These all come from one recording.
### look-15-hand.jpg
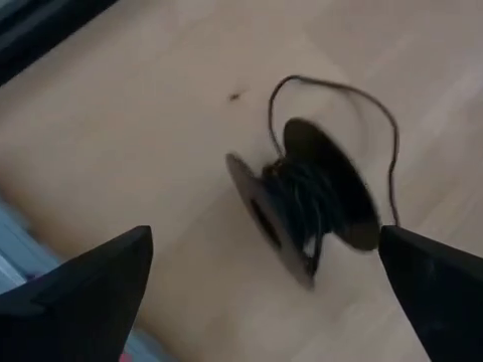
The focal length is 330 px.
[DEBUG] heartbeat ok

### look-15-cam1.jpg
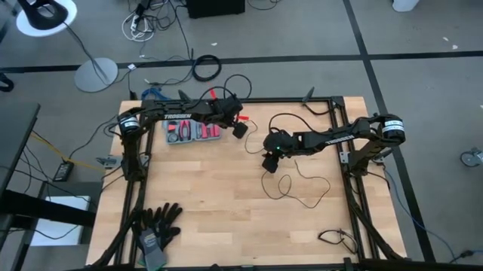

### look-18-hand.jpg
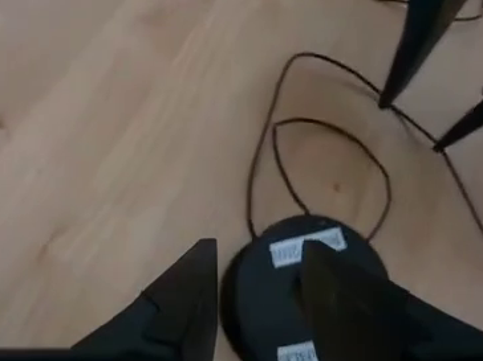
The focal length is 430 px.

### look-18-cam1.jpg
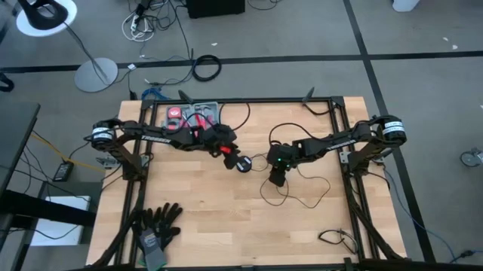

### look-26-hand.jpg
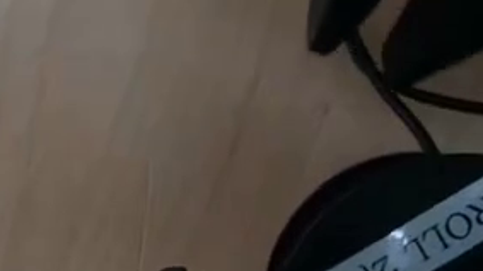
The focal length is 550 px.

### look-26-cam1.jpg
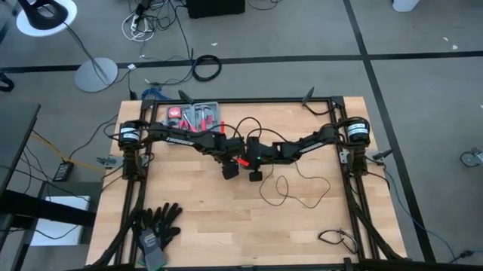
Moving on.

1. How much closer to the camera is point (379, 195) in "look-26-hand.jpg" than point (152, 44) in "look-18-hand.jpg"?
0.156 m
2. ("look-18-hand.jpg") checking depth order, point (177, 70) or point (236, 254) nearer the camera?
point (236, 254)
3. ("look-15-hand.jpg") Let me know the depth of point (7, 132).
0.174 m
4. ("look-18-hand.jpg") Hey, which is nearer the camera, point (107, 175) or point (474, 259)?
point (107, 175)
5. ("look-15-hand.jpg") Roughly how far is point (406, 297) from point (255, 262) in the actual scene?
0.091 m
